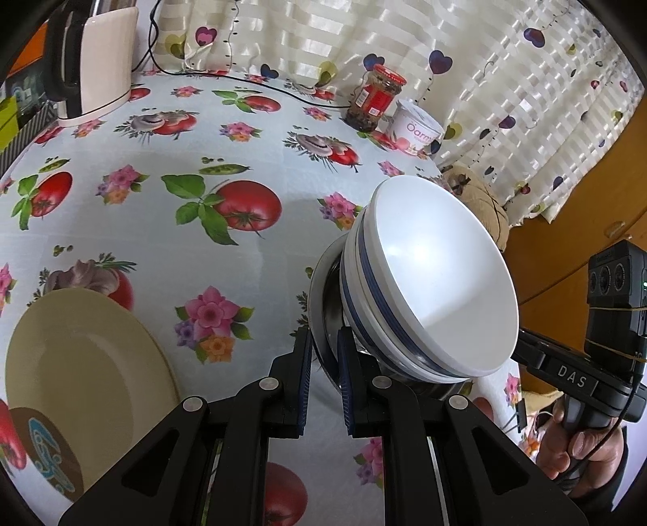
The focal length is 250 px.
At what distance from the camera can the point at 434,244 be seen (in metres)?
0.15

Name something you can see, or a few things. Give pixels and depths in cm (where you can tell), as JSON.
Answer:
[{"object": "shiny round steel dish", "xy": [318, 284], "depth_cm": 13.2}, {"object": "heart-patterned striped curtain", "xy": [464, 61]}, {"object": "cream-coloured round plate", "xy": [81, 365]}, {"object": "black handle", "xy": [56, 60]}]

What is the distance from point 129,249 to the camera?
0.523ft

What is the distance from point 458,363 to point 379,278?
0.05 metres

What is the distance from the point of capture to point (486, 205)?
0.58 meters

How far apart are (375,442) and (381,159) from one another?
39.9 cm

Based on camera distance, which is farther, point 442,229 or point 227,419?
point 442,229

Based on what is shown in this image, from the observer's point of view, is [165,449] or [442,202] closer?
[165,449]

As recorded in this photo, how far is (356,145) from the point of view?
37.5cm

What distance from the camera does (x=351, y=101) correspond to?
48.5 centimetres

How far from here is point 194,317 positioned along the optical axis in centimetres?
16.1

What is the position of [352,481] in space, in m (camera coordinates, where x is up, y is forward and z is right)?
(-0.163, 0.141, 0.024)

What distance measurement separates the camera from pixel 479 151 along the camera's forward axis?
63.1 centimetres

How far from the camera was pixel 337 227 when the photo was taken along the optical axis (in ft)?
0.85

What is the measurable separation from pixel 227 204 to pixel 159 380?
0.17m

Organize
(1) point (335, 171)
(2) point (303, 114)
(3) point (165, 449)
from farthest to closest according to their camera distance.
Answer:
(2) point (303, 114) > (1) point (335, 171) > (3) point (165, 449)

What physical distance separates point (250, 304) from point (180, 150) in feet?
0.66

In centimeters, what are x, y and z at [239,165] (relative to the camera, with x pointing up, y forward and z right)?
(11.8, 24.9, -9.1)
